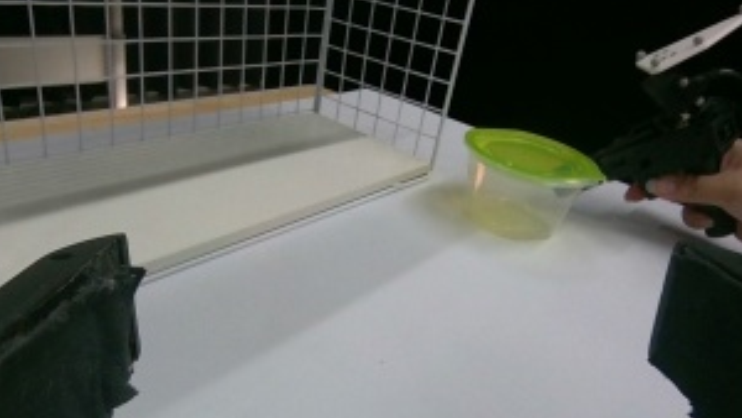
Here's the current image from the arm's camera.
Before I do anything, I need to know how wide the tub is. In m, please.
I'd estimate 0.092 m.
